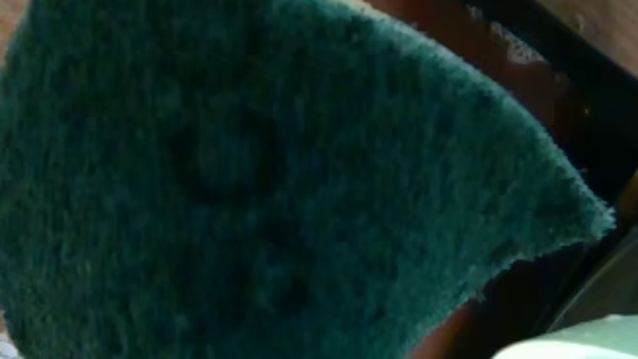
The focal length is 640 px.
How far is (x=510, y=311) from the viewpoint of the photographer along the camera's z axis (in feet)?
1.090

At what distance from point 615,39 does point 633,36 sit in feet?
0.036

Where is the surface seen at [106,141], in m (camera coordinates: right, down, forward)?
(-0.022, -0.004, 0.064)

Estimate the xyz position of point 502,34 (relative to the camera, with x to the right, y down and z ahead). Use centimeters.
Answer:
(7.7, -6.3, 29.5)

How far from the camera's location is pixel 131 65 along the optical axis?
0.210ft

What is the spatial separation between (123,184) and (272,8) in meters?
0.023

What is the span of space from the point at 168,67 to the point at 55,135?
1.5 cm

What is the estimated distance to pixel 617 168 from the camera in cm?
31.4

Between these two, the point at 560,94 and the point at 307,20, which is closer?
the point at 307,20

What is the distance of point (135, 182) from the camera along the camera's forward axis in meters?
0.064

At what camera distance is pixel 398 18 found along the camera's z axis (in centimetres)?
27.8

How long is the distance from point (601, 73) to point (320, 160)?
269mm

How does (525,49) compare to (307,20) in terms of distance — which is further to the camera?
(525,49)

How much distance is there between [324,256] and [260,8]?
0.025 metres

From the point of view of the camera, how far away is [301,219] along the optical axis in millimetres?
64

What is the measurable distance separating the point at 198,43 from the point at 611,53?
318 millimetres

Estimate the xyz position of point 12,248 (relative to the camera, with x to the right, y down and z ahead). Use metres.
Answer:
(-0.035, 0.008, 0.067)

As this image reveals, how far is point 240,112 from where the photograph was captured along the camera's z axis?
0.063 meters

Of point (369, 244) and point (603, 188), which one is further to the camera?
point (603, 188)

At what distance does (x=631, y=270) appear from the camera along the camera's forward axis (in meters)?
0.379

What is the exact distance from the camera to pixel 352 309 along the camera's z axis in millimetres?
66
